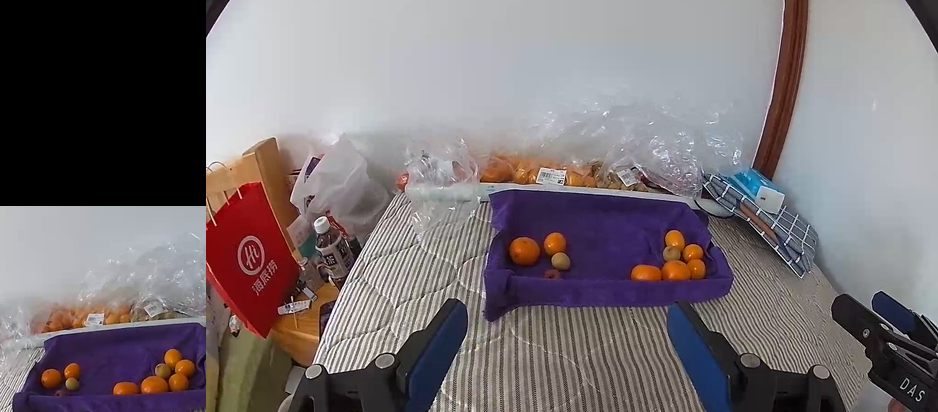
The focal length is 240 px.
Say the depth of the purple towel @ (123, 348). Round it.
50 cm

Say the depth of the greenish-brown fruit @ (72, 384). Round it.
42 cm

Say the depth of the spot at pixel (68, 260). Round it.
69 cm

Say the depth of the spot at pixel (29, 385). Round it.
42 cm

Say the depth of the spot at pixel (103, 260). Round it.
67 cm

